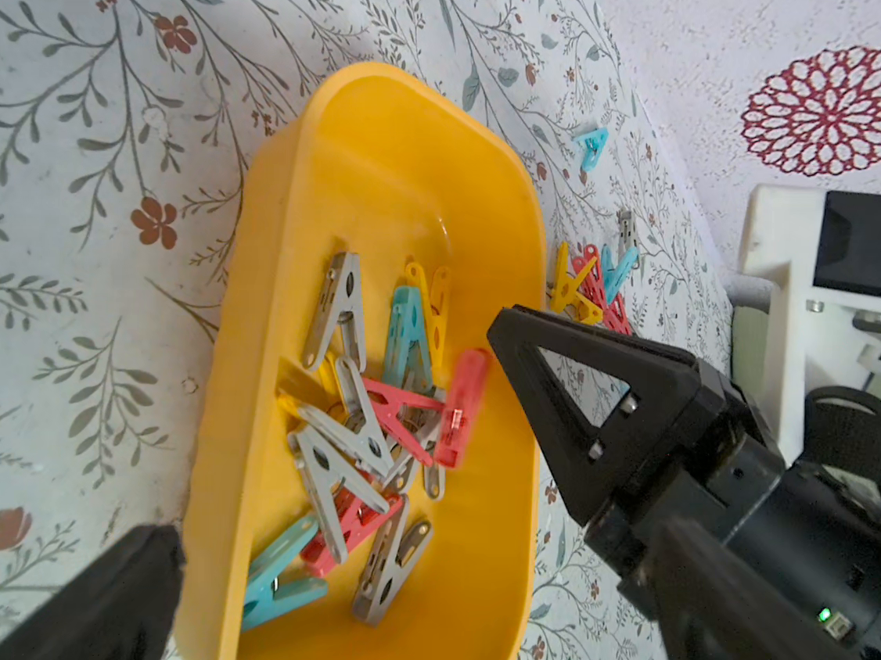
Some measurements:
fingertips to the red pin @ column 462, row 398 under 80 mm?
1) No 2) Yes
1
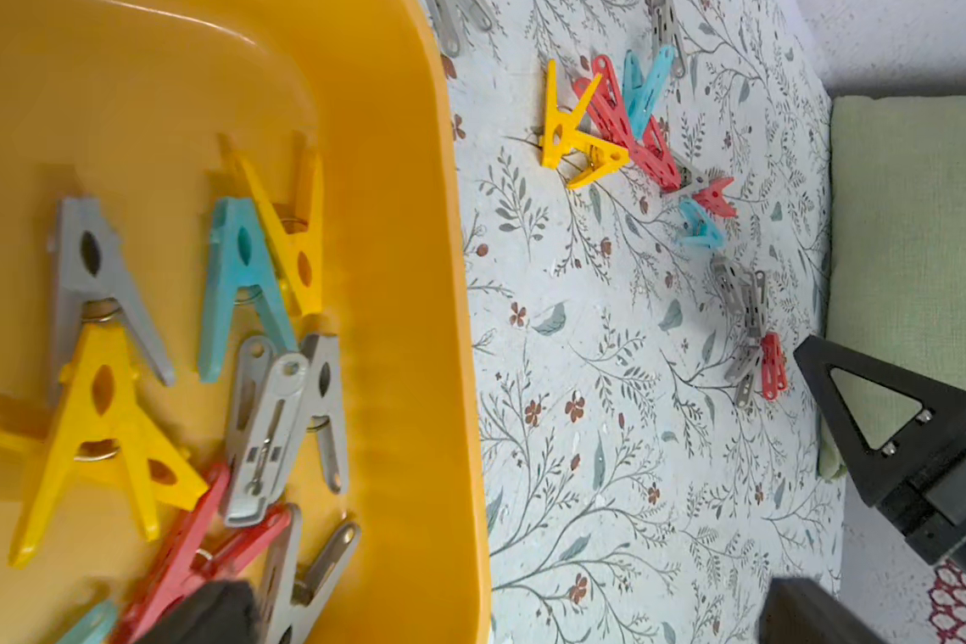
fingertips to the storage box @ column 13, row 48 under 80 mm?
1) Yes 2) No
2
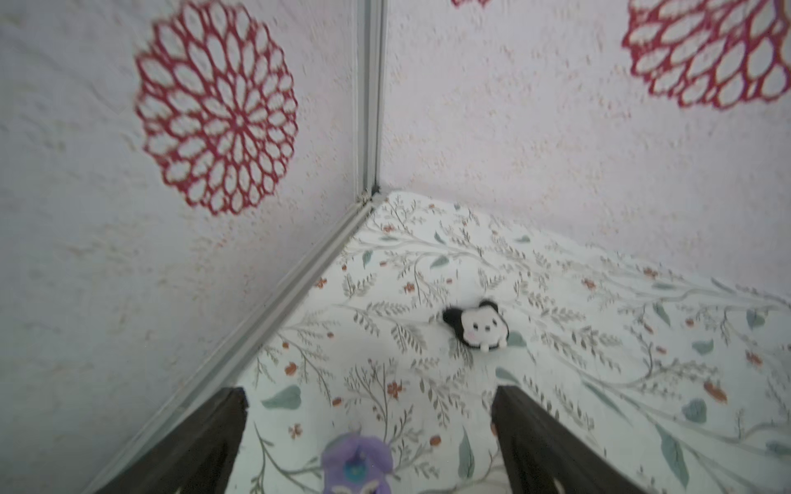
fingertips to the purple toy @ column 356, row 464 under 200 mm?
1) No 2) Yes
2
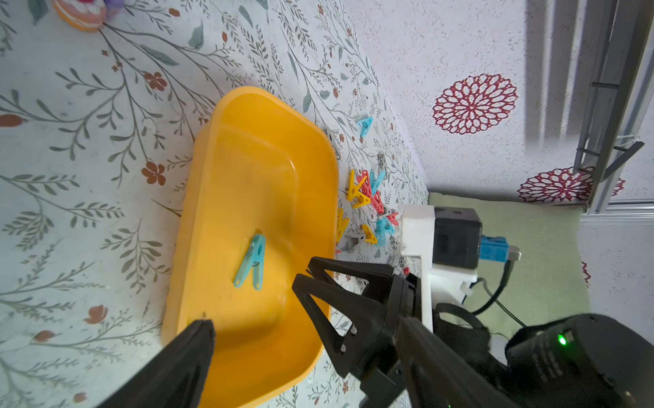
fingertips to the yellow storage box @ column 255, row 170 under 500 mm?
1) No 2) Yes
2
